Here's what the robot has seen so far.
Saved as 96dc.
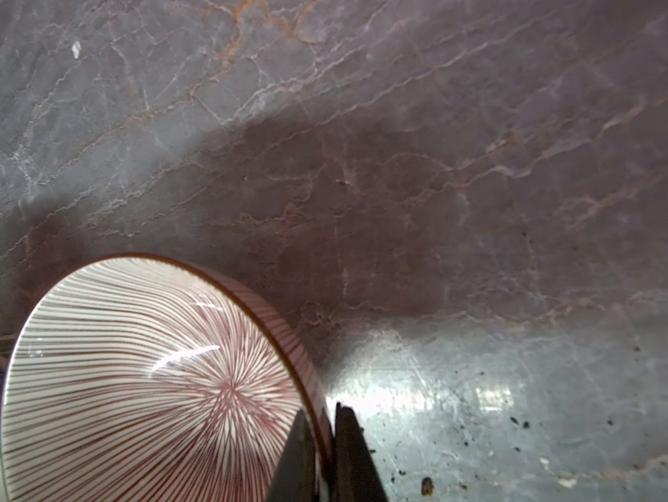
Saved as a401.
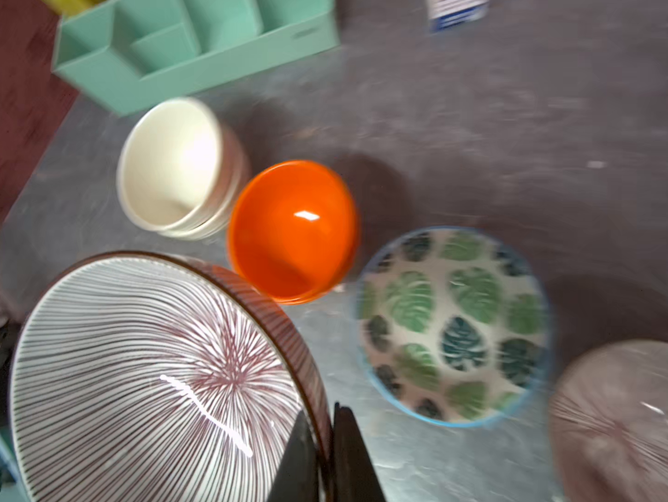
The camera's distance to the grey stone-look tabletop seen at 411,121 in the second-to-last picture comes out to 0.122 m.
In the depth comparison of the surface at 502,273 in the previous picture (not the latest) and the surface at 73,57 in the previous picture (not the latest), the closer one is the surface at 502,273 in the previous picture (not the latest).
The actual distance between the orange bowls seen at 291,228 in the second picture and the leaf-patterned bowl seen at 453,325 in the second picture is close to 0.160 m.
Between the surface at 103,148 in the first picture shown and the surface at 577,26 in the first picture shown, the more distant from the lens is the surface at 103,148 in the first picture shown.
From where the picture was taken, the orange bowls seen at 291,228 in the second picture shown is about 0.294 m away.
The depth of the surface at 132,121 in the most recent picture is 0.428 m.
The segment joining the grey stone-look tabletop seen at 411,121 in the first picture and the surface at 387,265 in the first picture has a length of 0.053 m.
